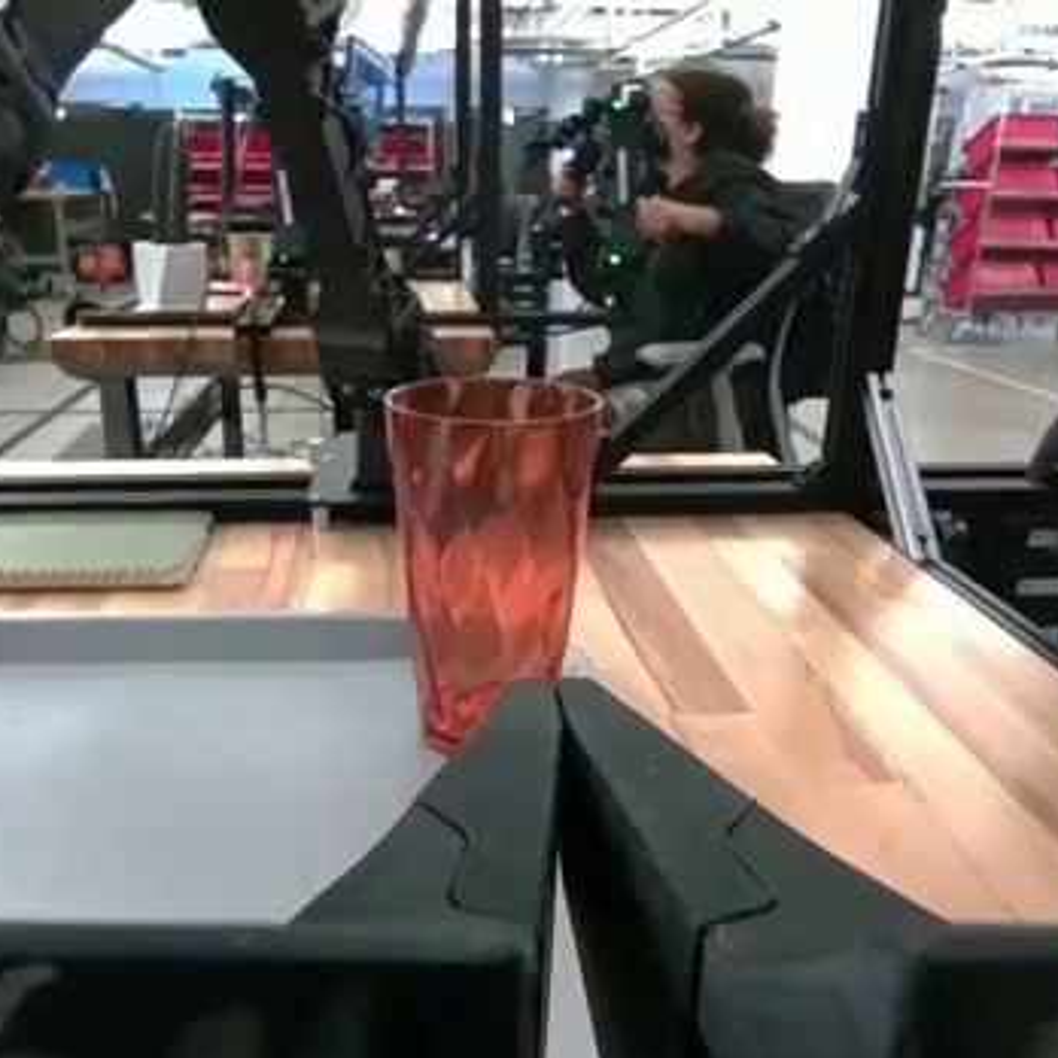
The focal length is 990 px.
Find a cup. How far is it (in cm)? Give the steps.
Location: (497, 439)
Endpoints: (405, 565), (579, 565)
Size in pixels = 579 - 405 = 174 px
Real size: about 7.3 cm
Distance = focal length * real size / size in pixels = 990 * 7.3 / 174 = 41.5 cm
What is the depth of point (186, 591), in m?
0.629
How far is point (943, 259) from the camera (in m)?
4.721
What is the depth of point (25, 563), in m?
0.639
